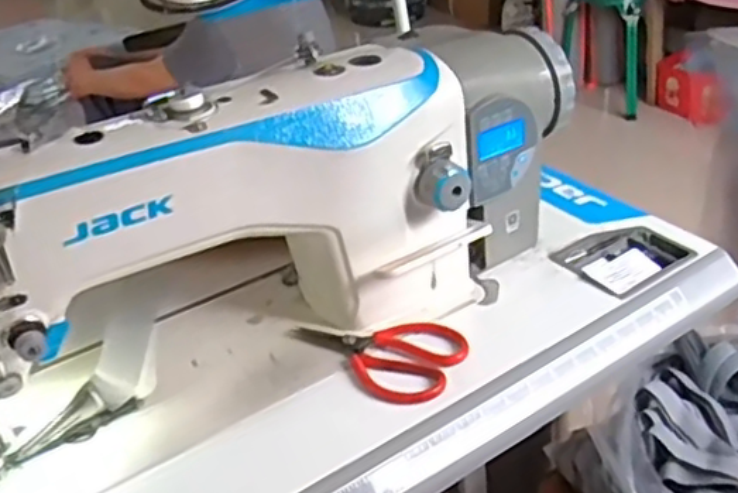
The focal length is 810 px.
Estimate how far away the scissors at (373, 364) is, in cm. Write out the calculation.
Edge pixels: (300, 335), (455, 330)
Actual size across the line of sight ≈ 13.4 cm
Size in pixels = √((455 - 300)² + (335 - 330)²) = 155 px
Distance from the camera = focal length · actual size / size in pixels = 810 · 13.4 / 155 = 70.0 cm
